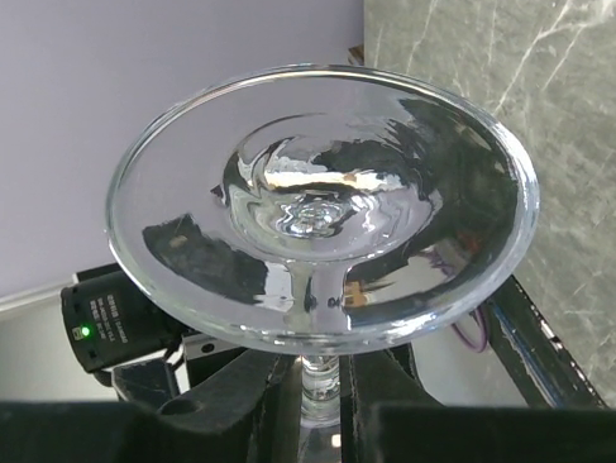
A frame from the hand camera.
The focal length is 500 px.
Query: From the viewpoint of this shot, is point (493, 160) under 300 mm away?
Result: Yes.
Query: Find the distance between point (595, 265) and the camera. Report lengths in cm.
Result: 35.4 cm.
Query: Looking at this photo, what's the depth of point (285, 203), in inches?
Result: 5.5 in.
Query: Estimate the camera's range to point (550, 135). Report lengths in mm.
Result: 362 mm.
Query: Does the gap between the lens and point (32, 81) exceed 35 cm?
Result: Yes.
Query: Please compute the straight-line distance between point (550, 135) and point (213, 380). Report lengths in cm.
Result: 35.5 cm.
